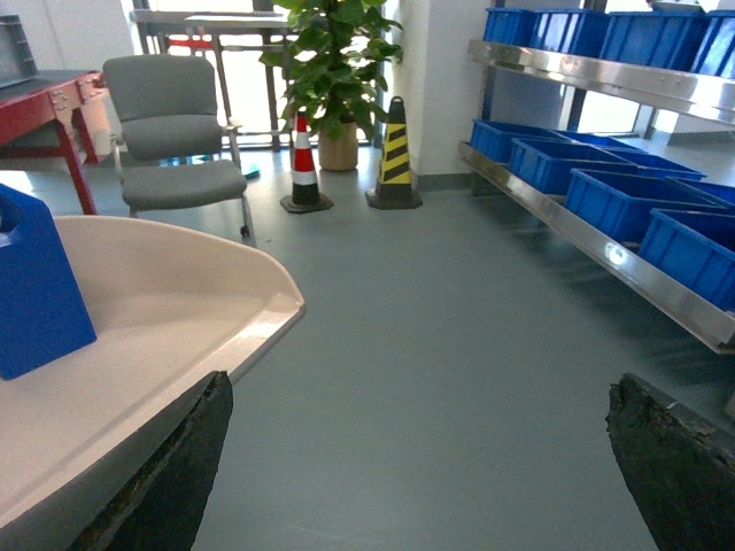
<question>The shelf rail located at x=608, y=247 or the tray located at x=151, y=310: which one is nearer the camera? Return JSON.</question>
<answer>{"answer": "tray"}</answer>
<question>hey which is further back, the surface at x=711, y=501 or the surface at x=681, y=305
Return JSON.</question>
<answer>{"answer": "surface at x=681, y=305"}</answer>
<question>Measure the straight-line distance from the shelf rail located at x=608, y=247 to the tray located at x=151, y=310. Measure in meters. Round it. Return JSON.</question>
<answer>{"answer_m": 1.73}</answer>
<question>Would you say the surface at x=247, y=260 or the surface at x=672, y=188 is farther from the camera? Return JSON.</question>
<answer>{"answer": "surface at x=672, y=188"}</answer>
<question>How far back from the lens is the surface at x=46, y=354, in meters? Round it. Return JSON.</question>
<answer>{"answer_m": 0.24}</answer>
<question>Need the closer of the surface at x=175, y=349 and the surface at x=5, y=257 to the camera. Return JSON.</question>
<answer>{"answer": "surface at x=5, y=257"}</answer>
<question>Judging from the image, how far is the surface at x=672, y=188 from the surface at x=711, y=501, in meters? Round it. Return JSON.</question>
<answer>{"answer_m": 2.20}</answer>
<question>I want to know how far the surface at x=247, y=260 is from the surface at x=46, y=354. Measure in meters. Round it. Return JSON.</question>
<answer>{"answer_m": 0.12}</answer>
